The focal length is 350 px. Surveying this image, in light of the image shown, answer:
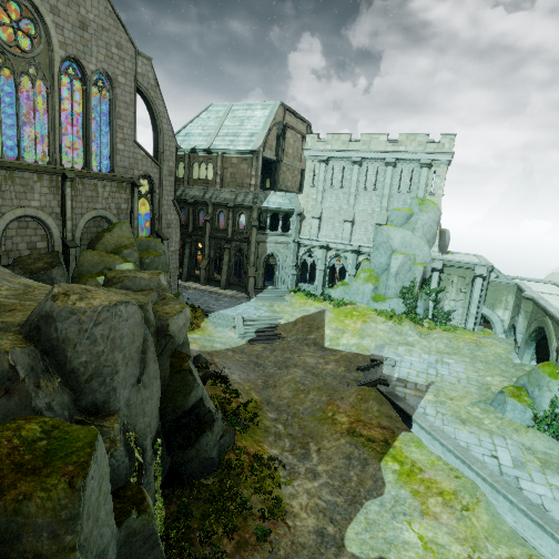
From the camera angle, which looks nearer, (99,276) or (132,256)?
(99,276)

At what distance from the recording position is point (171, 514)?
12644 mm

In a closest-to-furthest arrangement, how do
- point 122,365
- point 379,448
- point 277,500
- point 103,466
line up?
point 103,466 → point 122,365 → point 277,500 → point 379,448

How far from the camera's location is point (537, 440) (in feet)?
55.3

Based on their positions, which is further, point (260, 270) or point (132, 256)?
point (260, 270)

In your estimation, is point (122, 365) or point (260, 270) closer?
point (122, 365)

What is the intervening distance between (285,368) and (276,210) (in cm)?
1815

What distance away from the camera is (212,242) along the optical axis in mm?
38137

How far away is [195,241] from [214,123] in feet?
44.8

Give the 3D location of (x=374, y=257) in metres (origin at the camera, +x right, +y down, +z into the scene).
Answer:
(9.16, -2.18, 34.38)

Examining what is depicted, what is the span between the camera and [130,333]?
9738mm

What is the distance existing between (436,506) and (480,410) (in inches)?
266

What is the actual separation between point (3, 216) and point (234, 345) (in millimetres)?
16409

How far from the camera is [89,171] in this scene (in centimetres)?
2357

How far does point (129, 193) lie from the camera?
27.4 meters

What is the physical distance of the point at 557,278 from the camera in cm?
7566

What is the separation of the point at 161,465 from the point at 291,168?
37327 millimetres

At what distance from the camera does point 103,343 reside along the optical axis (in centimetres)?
884

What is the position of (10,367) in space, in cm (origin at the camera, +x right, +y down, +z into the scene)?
(-585, 190, 771)

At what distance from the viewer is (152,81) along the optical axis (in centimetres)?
2763

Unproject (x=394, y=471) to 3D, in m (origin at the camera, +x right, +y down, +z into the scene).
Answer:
(4.95, 8.26, 15.67)

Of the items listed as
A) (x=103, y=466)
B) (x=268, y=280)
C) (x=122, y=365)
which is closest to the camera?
(x=103, y=466)

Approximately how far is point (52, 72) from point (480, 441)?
3060 cm
